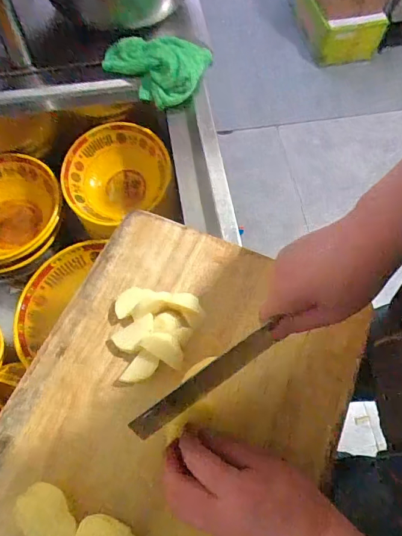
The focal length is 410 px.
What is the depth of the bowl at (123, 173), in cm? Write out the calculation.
Edges: (60, 173), (173, 173)
Real span ~ 18.5 cm
Span in pixels = 173 - 60 = 113 px
Distance from the camera = focal length * real span / span in pixels = 410 * 18.5 / 113 = 67.1 cm
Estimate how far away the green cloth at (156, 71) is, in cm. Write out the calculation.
Edges: (101, 63), (212, 63)
Real span ~ 17.3 cm
Span in pixels = 212 - 101 = 111 px
Distance from the camera = focal length * real span / span in pixels = 410 * 17.3 / 111 = 63.9 cm
